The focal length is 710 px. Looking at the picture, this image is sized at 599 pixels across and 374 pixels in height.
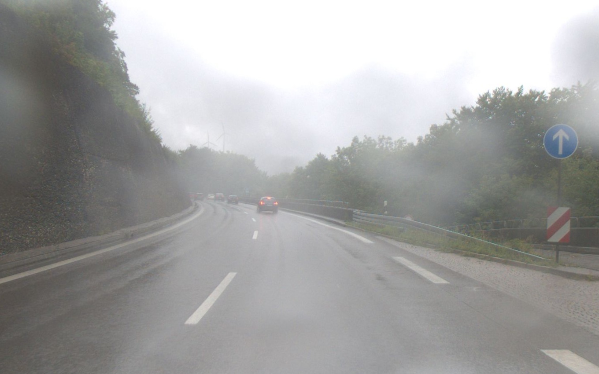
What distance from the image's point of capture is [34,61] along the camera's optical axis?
77.4ft

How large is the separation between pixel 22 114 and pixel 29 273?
7.63m

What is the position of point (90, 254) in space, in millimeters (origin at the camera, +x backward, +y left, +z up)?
(-18871, 5430, -1700)

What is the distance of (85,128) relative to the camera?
2779cm

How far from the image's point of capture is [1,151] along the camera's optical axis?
1861 centimetres

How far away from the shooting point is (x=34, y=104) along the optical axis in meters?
22.3

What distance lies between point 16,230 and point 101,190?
379 inches

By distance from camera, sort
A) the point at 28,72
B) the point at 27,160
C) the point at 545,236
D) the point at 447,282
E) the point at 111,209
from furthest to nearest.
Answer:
the point at 111,209, the point at 28,72, the point at 27,160, the point at 545,236, the point at 447,282

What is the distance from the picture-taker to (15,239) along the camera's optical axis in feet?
58.3

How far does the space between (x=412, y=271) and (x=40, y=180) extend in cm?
1137

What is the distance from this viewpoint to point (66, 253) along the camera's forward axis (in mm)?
18987

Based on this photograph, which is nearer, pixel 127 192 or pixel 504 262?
pixel 504 262

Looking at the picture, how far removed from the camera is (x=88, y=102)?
29.8 m

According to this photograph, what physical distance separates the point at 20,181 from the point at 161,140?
34789 mm

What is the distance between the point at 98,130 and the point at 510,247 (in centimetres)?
1903

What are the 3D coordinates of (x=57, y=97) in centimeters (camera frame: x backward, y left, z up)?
(-2522, 834, 296)

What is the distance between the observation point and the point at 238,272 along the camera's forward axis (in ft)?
47.9

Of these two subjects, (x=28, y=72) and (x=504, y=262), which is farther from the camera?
(x=28, y=72)

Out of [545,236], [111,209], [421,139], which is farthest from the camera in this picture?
[421,139]

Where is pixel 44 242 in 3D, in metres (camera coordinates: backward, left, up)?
(-19.55, 6.84, -1.43)

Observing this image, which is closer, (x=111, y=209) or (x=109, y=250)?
(x=109, y=250)

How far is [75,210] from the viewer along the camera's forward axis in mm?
23158

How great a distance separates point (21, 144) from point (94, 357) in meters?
14.7
